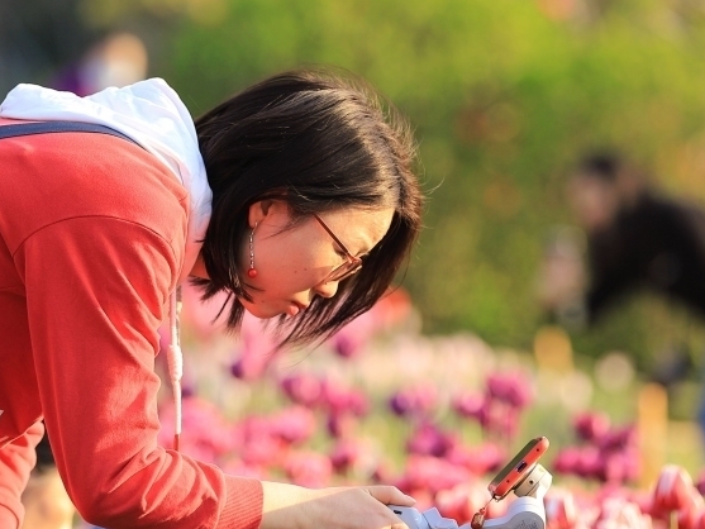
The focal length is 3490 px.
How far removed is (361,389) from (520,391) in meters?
2.97

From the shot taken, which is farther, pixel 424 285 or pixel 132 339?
pixel 424 285

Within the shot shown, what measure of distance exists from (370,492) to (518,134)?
49.3 feet

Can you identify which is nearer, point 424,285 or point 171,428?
point 171,428

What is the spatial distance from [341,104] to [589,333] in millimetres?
14129

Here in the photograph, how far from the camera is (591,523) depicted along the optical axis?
6.34 metres

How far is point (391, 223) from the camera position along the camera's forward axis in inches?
189

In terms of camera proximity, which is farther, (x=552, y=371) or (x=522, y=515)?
(x=552, y=371)

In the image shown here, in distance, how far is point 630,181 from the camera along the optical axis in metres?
13.7

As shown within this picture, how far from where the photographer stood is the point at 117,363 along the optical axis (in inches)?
162

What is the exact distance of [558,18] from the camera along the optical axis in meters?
24.7

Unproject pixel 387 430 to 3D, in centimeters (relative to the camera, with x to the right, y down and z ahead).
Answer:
(12, 57, 1204)

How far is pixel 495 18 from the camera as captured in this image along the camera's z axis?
69.4 feet

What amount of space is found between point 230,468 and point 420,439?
51cm

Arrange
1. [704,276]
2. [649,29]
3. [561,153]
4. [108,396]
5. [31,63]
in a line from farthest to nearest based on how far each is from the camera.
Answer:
[31,63]
[649,29]
[561,153]
[704,276]
[108,396]

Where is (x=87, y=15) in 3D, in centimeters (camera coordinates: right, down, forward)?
(-381, -358, 5026)

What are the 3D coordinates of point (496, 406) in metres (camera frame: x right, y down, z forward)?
(0.41, 0.41, 10.04)

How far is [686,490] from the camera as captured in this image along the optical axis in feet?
20.5

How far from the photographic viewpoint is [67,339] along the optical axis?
13.3 feet

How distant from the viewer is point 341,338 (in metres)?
12.2

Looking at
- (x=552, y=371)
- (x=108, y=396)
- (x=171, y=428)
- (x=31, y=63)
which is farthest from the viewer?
(x=31, y=63)

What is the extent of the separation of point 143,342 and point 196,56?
17.2 m

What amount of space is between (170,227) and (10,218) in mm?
193
